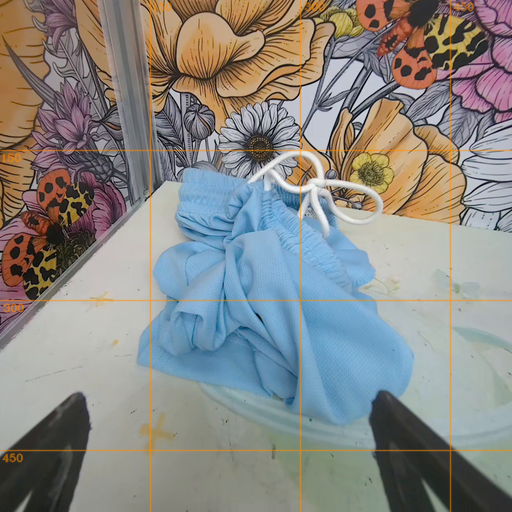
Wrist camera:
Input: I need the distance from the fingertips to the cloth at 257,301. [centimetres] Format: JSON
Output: {"estimate_cm": 10.7}
